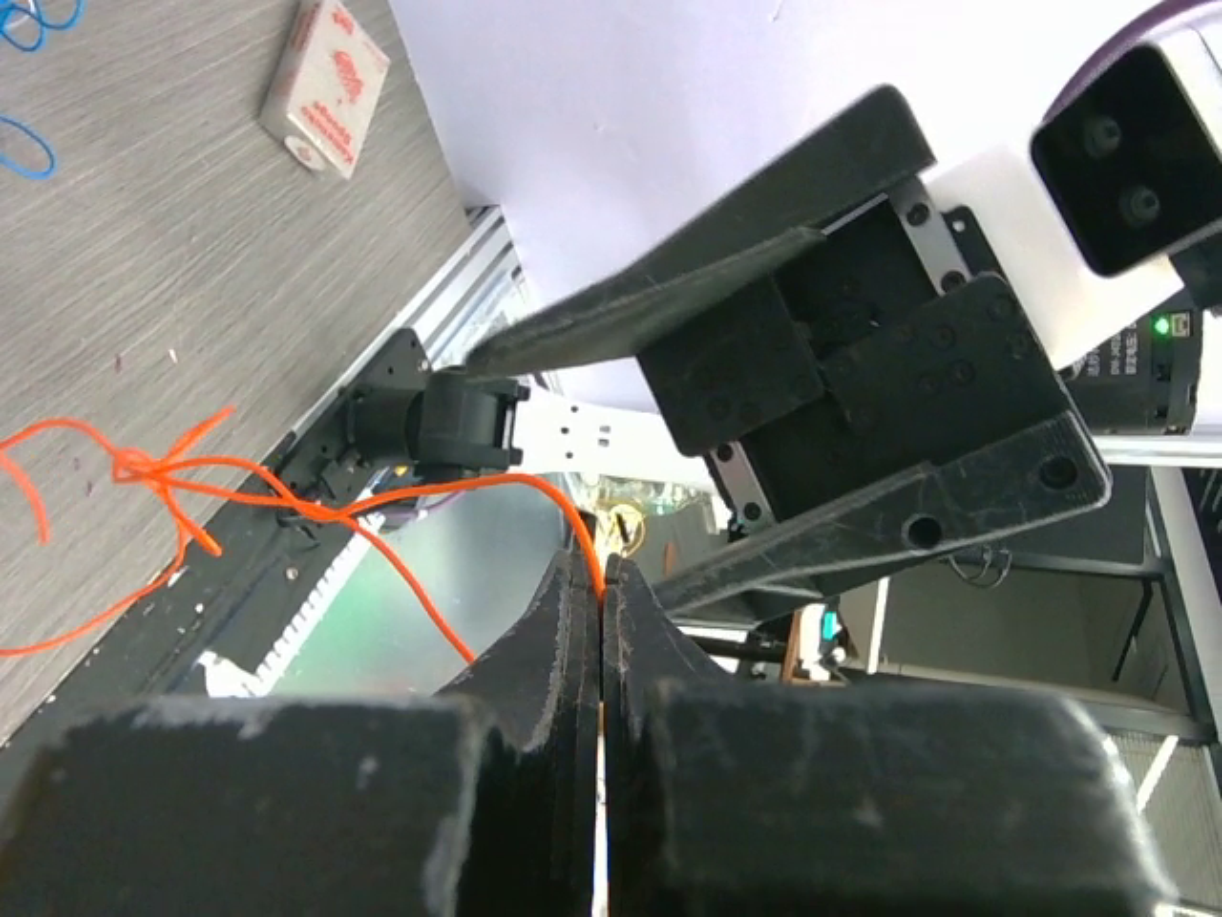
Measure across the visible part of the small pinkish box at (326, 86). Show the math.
Physical span ~ 7.5 cm
Edge pixels: (277, 67), (375, 105)
Apparent span = sqrt((375 - 277)**2 + (105 - 67)**2) = 105 px
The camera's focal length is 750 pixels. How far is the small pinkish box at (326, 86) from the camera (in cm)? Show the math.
Depth = focal length * physical span / apparent span = 750 * 7.5 / 105 = 53.6 cm
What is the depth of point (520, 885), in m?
0.05
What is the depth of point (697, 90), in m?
0.65
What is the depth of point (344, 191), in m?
0.59
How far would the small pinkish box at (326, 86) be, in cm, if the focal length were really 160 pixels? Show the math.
Depth = focal length * physical span / apparent span = 160 * 7.5 / 105 = 11.4 cm
